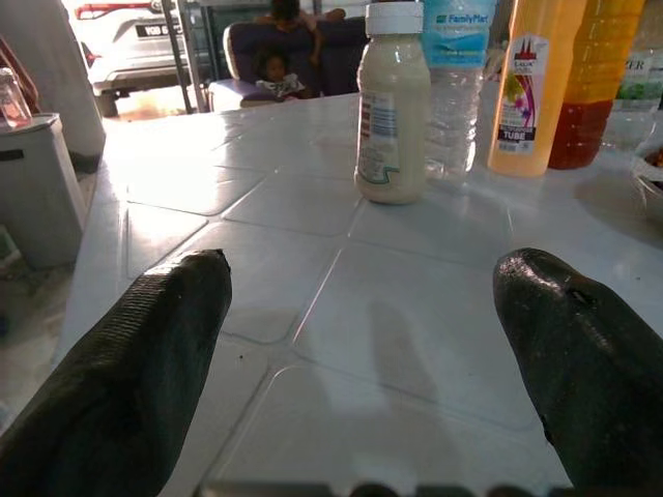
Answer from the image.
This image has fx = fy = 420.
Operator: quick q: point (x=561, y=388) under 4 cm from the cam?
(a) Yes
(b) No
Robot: (b)
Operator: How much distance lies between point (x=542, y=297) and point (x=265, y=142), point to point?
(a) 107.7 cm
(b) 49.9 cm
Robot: (b)
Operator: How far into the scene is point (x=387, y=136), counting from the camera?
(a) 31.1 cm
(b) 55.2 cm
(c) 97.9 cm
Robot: (a)
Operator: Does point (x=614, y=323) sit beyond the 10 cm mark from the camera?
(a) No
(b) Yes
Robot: (a)
